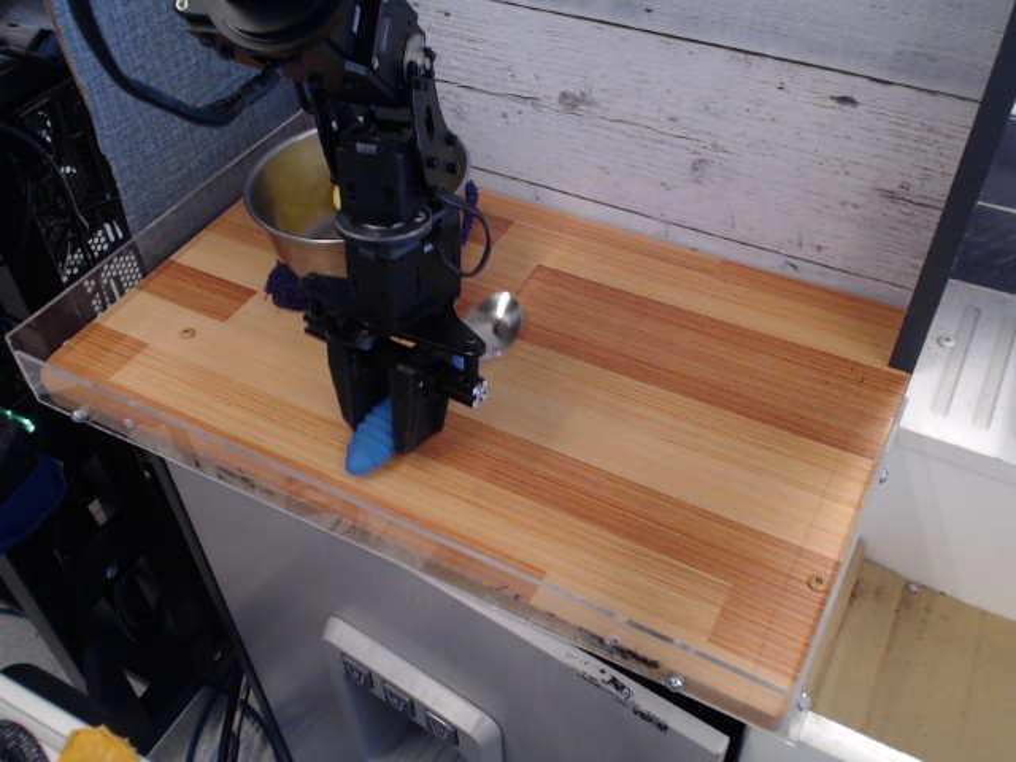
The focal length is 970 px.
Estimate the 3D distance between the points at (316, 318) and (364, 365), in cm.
3.3
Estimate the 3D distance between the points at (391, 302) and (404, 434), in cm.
6.5
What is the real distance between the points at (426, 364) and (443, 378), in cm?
1.0
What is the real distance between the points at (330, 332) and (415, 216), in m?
0.073
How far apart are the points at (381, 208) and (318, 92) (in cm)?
4.9
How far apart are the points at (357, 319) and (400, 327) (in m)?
0.022
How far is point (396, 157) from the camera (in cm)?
37.0
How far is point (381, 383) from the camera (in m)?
0.459
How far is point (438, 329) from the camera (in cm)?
40.8
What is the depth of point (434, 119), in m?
0.377
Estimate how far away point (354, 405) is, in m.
0.448
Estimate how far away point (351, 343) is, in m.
0.432
